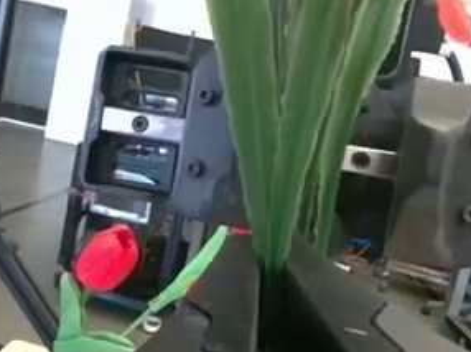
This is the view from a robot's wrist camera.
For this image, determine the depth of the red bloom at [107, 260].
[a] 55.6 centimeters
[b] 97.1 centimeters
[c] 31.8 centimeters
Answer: [c] 31.8 centimeters
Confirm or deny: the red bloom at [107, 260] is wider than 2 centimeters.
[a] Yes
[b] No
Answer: [a] Yes
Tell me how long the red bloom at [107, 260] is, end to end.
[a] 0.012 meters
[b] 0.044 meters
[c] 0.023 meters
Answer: [b] 0.044 meters
